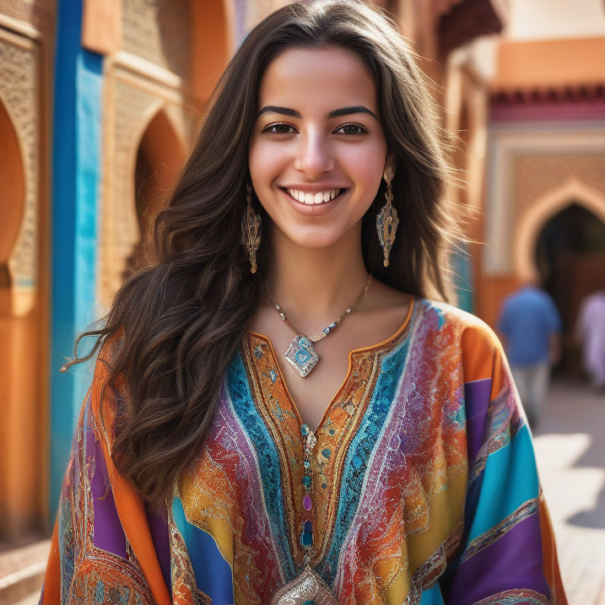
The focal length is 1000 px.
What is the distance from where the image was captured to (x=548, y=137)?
48.8 feet

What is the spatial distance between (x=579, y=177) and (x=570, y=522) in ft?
33.0

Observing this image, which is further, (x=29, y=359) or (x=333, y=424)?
(x=29, y=359)

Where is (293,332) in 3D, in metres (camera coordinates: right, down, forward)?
(-0.01, 0.05, 1.58)

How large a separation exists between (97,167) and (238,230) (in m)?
2.78

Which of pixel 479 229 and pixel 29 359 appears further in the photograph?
pixel 479 229

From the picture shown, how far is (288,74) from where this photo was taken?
4.91ft

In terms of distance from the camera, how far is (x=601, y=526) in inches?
213

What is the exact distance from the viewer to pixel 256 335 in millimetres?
1555

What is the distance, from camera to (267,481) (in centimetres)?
144

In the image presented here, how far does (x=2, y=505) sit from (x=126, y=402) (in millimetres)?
2789

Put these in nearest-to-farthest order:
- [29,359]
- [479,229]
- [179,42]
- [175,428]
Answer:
[175,428], [29,359], [179,42], [479,229]

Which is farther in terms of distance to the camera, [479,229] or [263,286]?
[479,229]

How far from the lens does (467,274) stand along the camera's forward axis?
41.3ft

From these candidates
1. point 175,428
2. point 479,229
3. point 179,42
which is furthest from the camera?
point 479,229

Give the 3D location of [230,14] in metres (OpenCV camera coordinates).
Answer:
(-0.38, -1.54, 5.41)

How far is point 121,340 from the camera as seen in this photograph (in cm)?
151

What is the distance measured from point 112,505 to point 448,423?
0.51 metres

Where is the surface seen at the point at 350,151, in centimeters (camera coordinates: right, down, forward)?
(7, -22, 149)

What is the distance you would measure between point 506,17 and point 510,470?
1089cm

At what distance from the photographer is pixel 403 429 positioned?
4.85 feet

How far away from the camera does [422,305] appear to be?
5.42 feet

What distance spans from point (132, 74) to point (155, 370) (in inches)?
139
